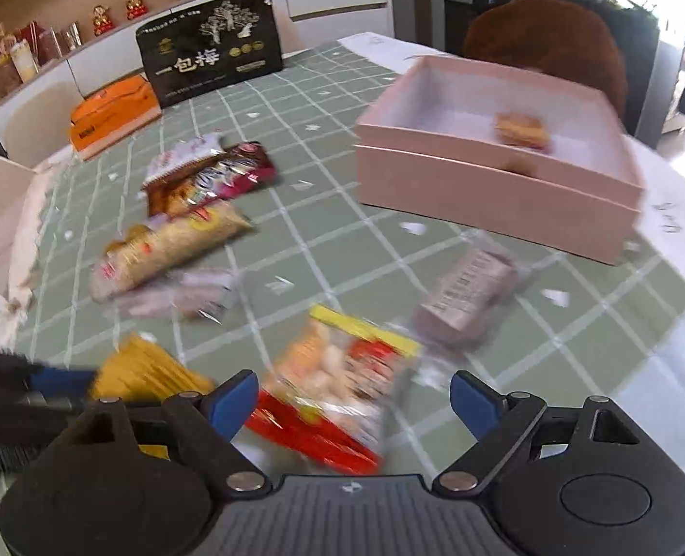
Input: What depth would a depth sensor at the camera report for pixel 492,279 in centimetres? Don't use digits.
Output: Twenty-one centimetres
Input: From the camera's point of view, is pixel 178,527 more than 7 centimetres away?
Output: No
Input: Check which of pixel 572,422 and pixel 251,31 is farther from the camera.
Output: Pixel 251,31
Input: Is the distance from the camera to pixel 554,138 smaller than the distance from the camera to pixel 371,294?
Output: No
